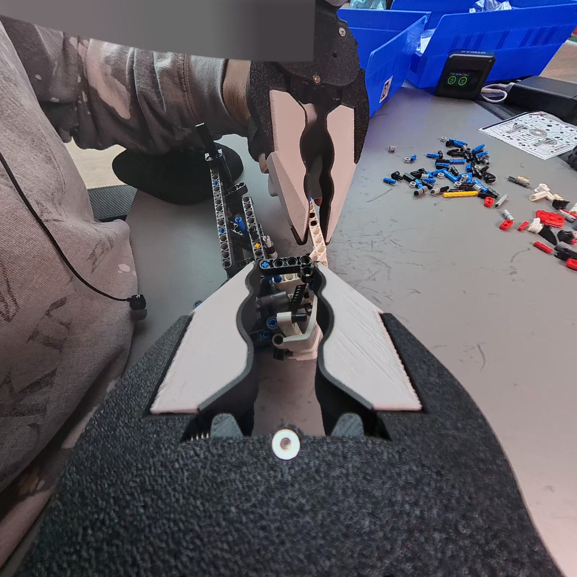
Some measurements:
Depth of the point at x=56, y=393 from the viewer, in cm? 16.2 centimetres.
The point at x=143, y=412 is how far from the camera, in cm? The point at x=143, y=412 sits about 6.1 centimetres away.
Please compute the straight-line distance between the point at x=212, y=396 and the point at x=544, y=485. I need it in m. Around 0.203 metres, point to point.
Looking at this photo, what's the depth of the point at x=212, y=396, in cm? I'd say 6.5 centimetres.
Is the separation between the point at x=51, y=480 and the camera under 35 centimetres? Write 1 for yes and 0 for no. 1
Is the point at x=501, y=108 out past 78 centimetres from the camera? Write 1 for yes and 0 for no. 0
